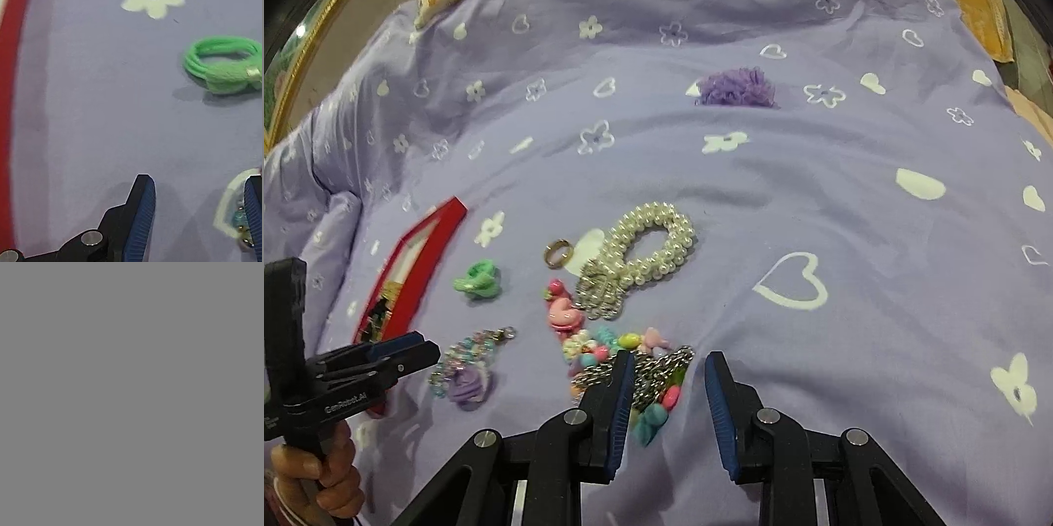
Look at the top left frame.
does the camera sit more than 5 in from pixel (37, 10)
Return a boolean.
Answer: true
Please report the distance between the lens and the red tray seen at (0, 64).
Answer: In this image, the depth of the red tray seen at (0, 64) is roughly 147 mm.
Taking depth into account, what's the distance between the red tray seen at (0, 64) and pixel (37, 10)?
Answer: Between the red tray seen at (0, 64) and pixel (37, 10), the distance is 67 mm.
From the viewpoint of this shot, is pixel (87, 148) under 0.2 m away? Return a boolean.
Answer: true
